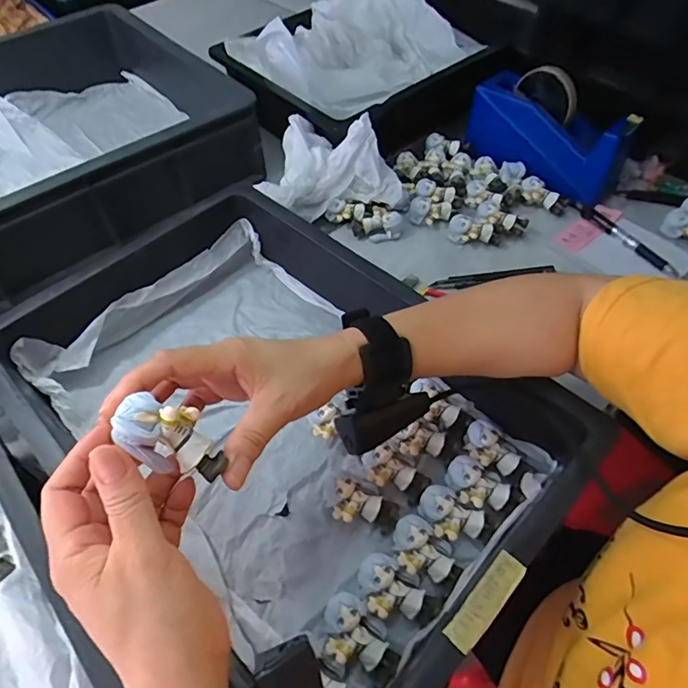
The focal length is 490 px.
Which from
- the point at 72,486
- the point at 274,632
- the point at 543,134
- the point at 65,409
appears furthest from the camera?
the point at 543,134

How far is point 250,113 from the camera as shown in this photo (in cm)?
61.6

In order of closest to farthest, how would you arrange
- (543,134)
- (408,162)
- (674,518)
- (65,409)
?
1. (674,518)
2. (65,409)
3. (543,134)
4. (408,162)

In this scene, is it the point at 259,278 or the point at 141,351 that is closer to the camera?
the point at 141,351

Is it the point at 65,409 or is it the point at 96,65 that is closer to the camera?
the point at 65,409

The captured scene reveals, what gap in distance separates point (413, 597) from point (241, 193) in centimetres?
42.7

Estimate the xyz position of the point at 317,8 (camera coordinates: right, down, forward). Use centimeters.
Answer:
(-4.0, -51.5, 75.3)

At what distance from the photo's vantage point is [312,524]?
0.409 metres

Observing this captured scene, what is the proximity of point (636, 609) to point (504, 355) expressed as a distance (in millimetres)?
170

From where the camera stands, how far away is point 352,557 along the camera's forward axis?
391 millimetres

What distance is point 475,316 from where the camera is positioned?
352 mm

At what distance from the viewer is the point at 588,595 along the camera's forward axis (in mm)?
319

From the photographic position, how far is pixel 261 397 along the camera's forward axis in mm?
294

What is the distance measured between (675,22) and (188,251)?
2.333ft

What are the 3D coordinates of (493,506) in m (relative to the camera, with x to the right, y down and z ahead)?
(0.123, 0.133, 0.402)

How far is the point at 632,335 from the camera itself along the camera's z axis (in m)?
0.309

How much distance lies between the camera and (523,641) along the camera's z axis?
1.598 ft

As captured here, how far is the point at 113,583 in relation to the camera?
0.214 m

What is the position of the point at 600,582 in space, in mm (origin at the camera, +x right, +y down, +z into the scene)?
(164, 152, 313)

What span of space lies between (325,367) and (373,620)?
19.6 cm

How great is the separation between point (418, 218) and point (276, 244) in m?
0.187

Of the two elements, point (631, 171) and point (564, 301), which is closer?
point (564, 301)

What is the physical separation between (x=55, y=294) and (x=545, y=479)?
0.467 metres
